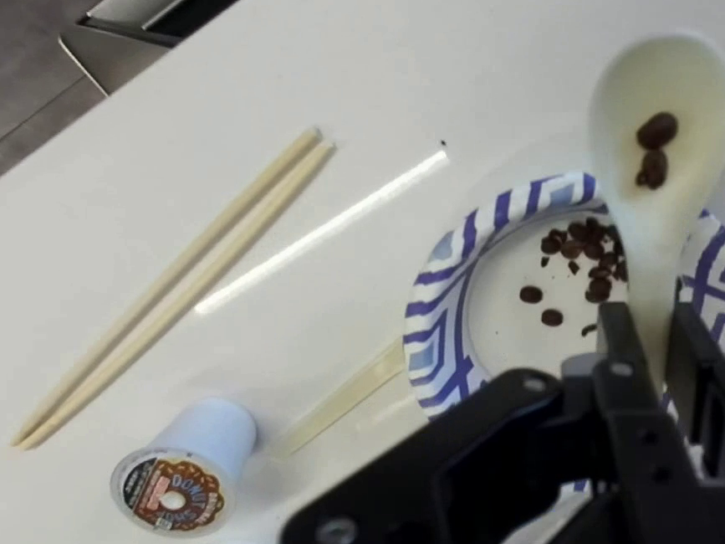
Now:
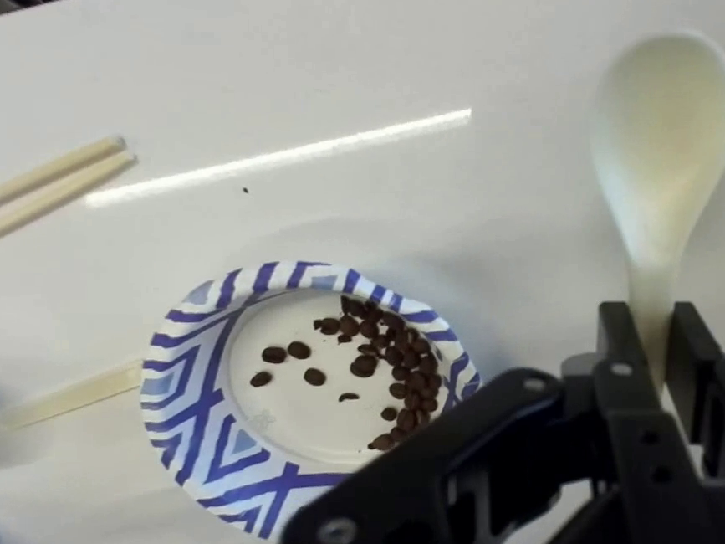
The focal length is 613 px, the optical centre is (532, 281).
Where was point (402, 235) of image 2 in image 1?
hidden
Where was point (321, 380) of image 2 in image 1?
[559, 319]
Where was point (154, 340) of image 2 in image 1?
[409, 311]
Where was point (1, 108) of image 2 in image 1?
[204, 137]
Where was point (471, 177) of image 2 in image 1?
hidden
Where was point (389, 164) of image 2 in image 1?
[577, 65]
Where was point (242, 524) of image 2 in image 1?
hidden
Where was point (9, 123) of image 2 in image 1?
[215, 150]
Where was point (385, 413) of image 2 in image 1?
hidden
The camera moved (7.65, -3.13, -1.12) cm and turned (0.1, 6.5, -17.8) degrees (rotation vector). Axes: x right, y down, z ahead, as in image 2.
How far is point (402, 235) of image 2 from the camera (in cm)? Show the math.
In image 1: hidden, so can't triangulate
Estimated depth ~ 27.0 cm
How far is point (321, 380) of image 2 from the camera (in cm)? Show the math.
In image 1: (559, 319)
Lens distortion: small
Without the rotation = (559, 319) rotated by (-0.1, -6.5, 17.8) degrees = (477, 316)
Parallax in x = 477 - 321 = 156 px
Pixels from centre = 477 - 532 = -55 px
Depth = (focal length * move right - pixels from centre * move ahead) / parallax = (613 * 7.65 - (-55) * (-1.12)) / 156 = (4689.45 - 61.6) / 156 = 4627.85 / 156 = 29.7 cm
